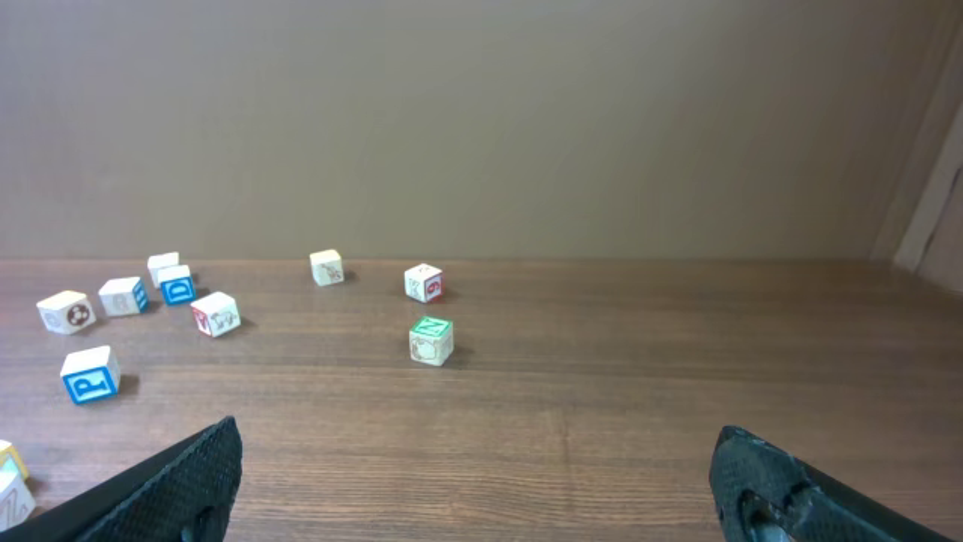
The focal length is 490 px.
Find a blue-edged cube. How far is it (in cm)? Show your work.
Position in the image: (175, 279)
Opposite edges: (171, 266), (181, 303)
Size in pixels = √((181 − 171)² + (303 − 266)²) = 38 px
Physical size ≈ 4.1 cm
Distance from the camera = focal length × physical size ÷ size in pixels = 490 × 4.1 ÷ 38 = 52.9 cm
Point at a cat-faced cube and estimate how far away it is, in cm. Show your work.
Position in the image: (215, 309)
Opposite edges: (196, 323), (234, 305)
Size in pixels = √((234 − 196)² + (323 − 305)²) = 42 px
Physical size ≈ 3.9 cm
Distance from the camera = focal length × physical size ÷ size in pixels = 490 × 3.9 ÷ 42 = 45.5 cm
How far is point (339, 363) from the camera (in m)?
0.429
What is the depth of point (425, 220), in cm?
61.5
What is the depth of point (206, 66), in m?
0.540
